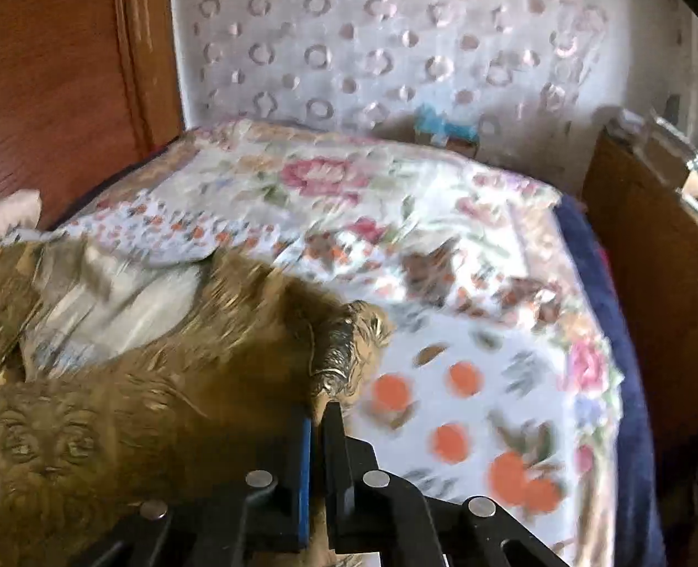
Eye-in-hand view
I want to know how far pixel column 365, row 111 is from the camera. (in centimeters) About 163.0 centimeters
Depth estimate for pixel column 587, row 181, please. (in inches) About 58.9 inches
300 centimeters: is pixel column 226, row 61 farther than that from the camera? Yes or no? No
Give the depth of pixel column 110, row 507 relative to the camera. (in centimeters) About 9.5 centimeters
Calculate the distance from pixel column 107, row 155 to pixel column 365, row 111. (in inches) About 49.3 inches
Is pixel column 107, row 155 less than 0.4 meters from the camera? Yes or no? No
